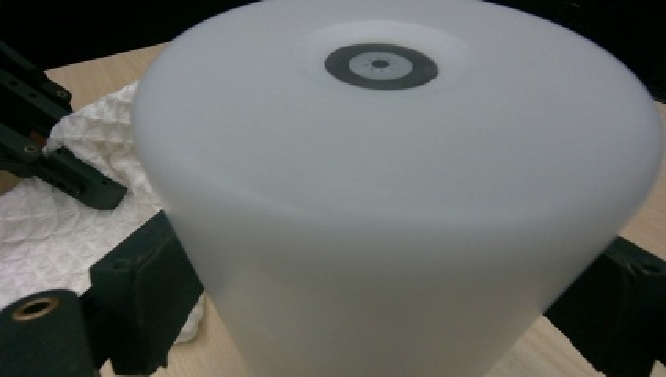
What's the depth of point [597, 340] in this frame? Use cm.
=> about 6.8 centimeters
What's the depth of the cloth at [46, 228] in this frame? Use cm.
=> about 20.8 centimeters
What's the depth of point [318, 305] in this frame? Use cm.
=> about 4.5 centimeters
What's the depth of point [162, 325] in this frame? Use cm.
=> about 6.8 centimeters
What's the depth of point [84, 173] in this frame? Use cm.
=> about 19.2 centimeters
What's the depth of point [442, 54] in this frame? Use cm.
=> about 5.9 centimeters
